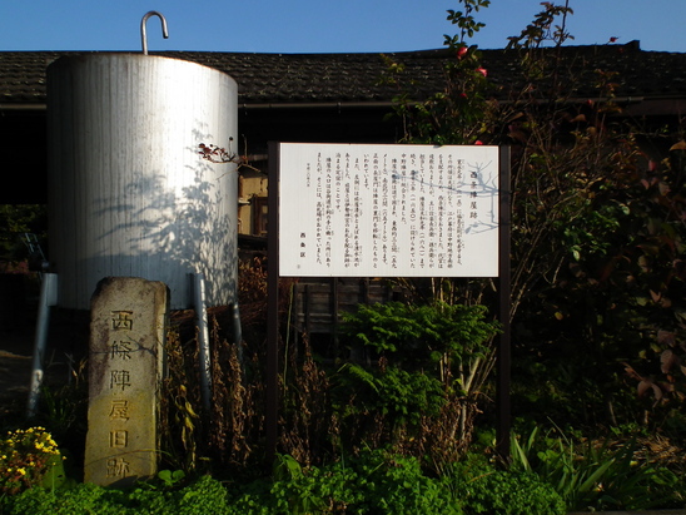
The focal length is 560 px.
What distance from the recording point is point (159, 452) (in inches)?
117

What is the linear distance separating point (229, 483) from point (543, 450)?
184cm

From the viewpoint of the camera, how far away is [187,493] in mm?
2567

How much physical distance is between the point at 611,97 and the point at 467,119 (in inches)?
49.6

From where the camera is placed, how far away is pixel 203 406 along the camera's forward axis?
133 inches

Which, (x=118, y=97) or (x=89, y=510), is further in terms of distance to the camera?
(x=118, y=97)

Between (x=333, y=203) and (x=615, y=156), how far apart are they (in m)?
1.89

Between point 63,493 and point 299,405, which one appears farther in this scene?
point 299,405

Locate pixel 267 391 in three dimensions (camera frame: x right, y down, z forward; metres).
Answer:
(-0.41, 0.72, 2.98)

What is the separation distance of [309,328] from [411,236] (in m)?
2.27

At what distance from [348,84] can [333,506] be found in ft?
17.2

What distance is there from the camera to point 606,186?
3522 mm

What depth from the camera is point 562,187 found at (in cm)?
349

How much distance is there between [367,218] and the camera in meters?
3.03

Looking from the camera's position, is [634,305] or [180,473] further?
[634,305]

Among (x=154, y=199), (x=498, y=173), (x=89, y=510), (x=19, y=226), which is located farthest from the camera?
(x=19, y=226)

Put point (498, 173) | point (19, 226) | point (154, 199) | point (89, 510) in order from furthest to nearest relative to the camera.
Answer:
point (19, 226)
point (154, 199)
point (498, 173)
point (89, 510)

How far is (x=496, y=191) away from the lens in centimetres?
316

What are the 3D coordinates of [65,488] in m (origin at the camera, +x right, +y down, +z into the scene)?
(-1.40, 1.16, 2.76)

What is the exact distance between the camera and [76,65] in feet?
12.3

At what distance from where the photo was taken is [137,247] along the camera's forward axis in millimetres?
3720

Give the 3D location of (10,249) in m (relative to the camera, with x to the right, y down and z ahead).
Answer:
(-9.30, -0.21, 15.27)

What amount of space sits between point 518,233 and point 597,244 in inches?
18.3
